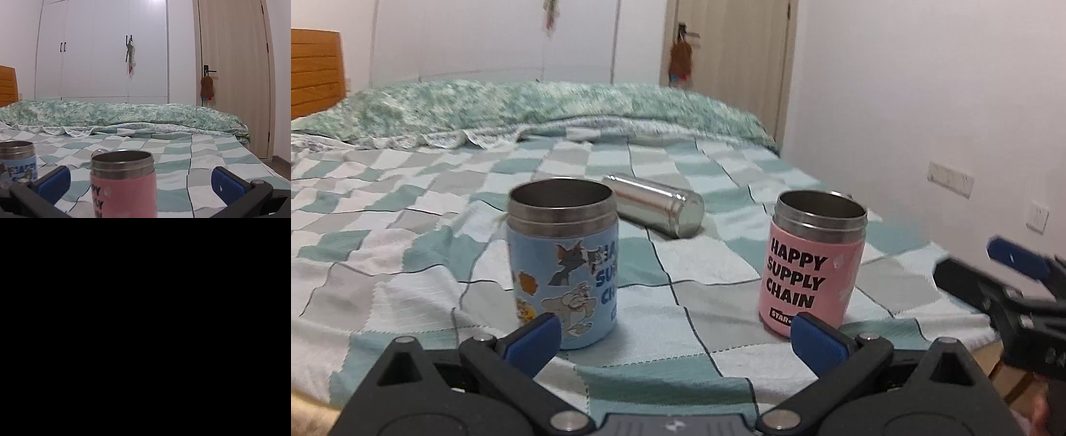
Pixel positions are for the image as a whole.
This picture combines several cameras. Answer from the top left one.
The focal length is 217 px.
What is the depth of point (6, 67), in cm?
201.1
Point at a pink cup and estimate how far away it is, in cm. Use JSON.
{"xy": [123, 188], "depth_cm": 22.6}
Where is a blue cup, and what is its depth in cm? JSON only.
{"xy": [14, 162], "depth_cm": 28.7}
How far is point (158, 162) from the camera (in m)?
0.64
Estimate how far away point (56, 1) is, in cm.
252.9
